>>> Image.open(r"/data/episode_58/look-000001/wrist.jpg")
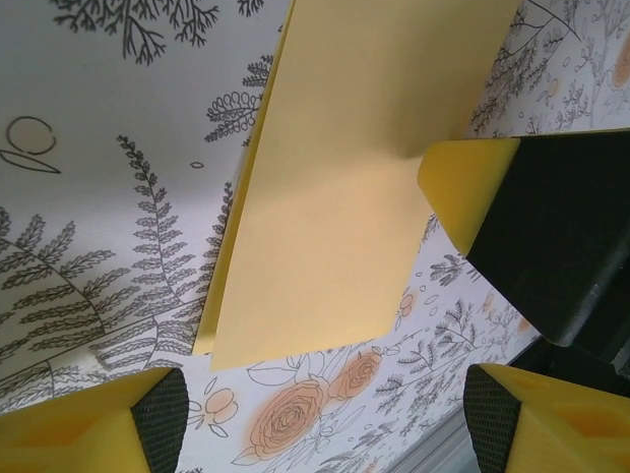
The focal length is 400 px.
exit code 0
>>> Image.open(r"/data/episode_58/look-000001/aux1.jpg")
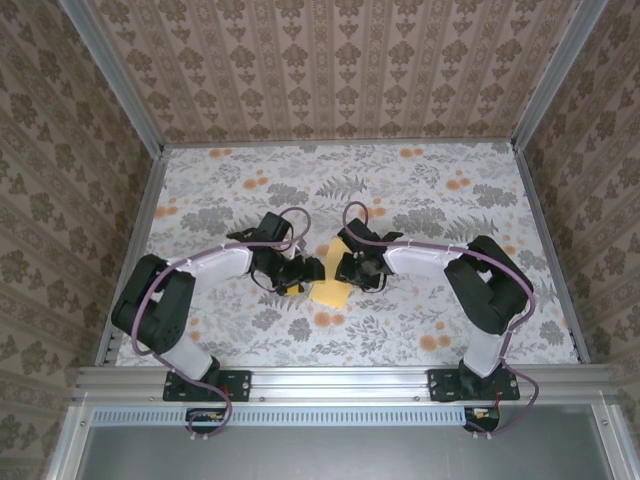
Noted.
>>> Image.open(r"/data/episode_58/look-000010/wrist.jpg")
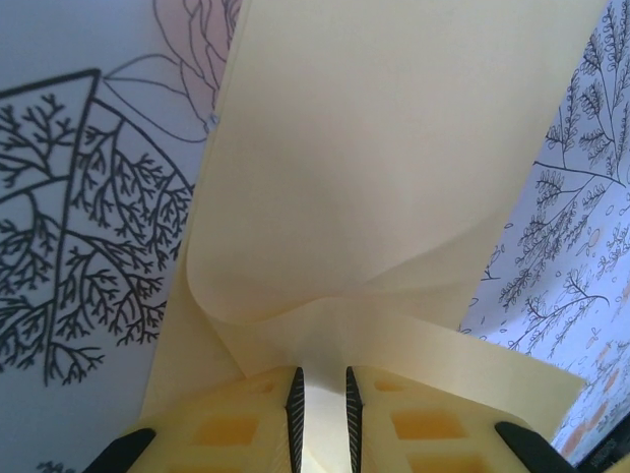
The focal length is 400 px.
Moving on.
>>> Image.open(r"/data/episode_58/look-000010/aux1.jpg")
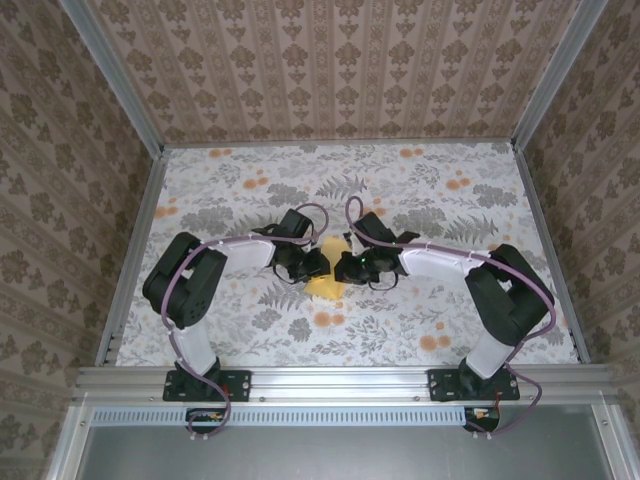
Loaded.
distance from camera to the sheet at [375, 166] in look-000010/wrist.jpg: 85 millimetres
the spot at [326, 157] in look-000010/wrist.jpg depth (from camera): 77 millimetres
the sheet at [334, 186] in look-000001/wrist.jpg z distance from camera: 128 millimetres
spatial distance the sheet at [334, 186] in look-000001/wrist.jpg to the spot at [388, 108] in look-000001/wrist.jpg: 32 millimetres
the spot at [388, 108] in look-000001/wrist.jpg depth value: 130 millimetres
